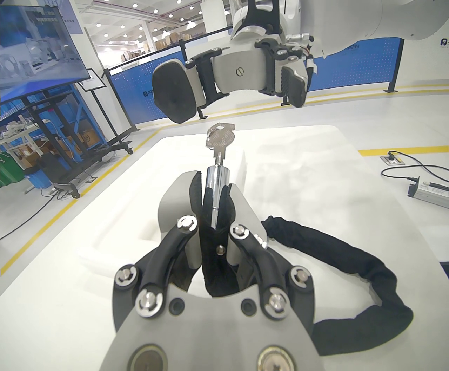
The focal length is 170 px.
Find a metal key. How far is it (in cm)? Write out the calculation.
Pixel: (220, 135)
Endpoints: (205, 141), (229, 145)
Size in pixels = √((229 − 205)² + (145 − 141)²) = 24 px
Physical size ≈ 1.7 cm
Depth = focal length × physical size / size in pixels = 170 × 1.7 / 24 = 12.0 cm
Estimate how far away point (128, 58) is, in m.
3.178
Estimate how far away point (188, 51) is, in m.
2.551
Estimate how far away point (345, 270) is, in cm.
17.8
